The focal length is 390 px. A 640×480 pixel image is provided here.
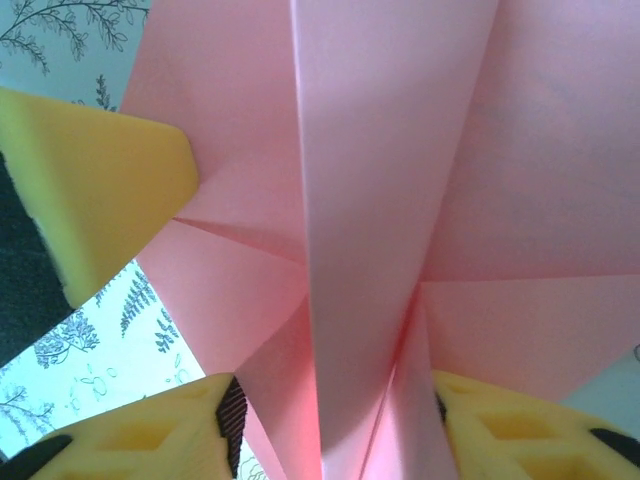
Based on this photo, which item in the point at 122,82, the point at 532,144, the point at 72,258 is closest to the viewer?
the point at 72,258

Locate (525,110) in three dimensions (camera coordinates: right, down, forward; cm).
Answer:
(4.4, -2.8, 8.4)

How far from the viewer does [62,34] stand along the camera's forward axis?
0.486 feet

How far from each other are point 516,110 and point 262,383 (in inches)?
3.28

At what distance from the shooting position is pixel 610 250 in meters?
0.081

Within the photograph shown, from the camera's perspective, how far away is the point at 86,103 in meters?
0.148

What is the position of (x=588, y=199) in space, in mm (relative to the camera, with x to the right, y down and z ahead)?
(56, -8, 81)

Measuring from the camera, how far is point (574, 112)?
0.262ft

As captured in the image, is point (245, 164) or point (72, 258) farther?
point (245, 164)

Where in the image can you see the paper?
(380, 150)

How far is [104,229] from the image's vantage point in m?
0.067

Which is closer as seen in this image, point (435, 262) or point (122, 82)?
point (435, 262)

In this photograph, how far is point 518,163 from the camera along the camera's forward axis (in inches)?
3.39

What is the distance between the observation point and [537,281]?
3.47 inches

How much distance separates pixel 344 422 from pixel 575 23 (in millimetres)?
101

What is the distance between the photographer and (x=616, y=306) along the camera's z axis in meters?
0.082

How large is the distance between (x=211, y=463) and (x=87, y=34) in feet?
0.500
